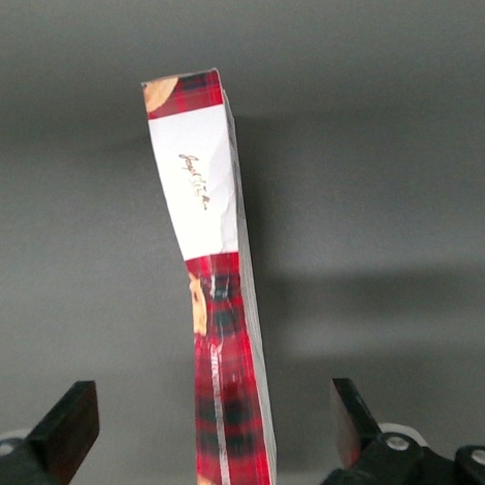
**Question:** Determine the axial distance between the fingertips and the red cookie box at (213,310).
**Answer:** approx. 1.4 in

